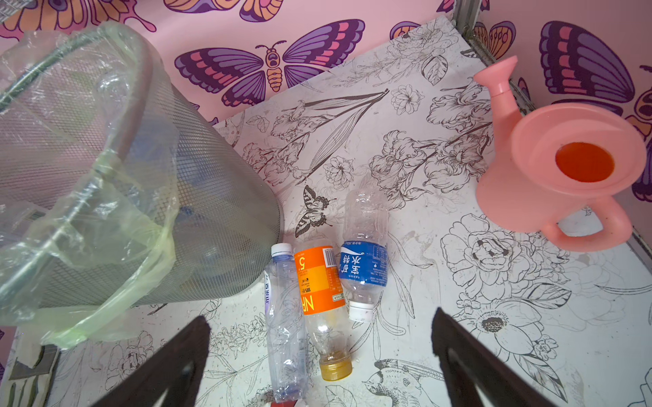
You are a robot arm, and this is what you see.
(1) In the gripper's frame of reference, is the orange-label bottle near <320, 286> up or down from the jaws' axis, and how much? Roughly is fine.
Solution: The up/down move of the end effector in its own frame that lines it up with the orange-label bottle near <320, 286> is 14 cm down.
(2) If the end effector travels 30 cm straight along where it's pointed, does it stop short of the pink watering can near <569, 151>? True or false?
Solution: False
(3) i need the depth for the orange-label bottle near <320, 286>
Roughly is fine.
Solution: Maybe 30 cm.
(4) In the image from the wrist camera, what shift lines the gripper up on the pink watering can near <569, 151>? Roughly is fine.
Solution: Adjust 24 cm right and 3 cm up.
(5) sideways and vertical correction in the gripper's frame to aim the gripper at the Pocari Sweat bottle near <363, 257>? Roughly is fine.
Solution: In the gripper's frame, pointing the fingers straight at the Pocari Sweat bottle near <363, 257> calls for a shift of 5 cm right and 10 cm down.
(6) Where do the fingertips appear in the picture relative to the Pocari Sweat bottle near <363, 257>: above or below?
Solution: The fingertips appear below the Pocari Sweat bottle near <363, 257> in the picture.
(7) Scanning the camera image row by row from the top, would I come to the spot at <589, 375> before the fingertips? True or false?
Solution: False.
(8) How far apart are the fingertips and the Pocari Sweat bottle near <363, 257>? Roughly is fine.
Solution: The Pocari Sweat bottle near <363, 257> is 20 cm away.
